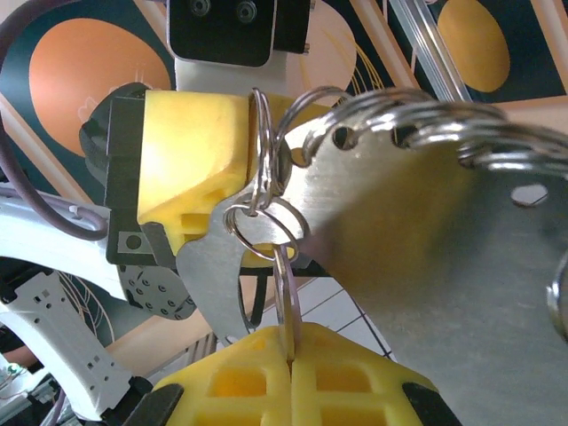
**Question:** Depth of pixel (142, 255) from the viewer? [m] Leave out the unit.
**Answer:** 0.15

**Question:** camera distance: pixel (350, 47) less than pixel (195, 232)?
**Answer:** nope

**Question:** Which is further off, pixel (228, 107) or pixel (55, 191)?
**Answer:** pixel (55, 191)

**Question:** From where this photo was taken, how far away is pixel (22, 365)? [m] Leave out the unit.
**Answer:** 1.23

**Question:** depth of pixel (94, 200)
[m] Leave out the unit.
**Answer:** 0.72

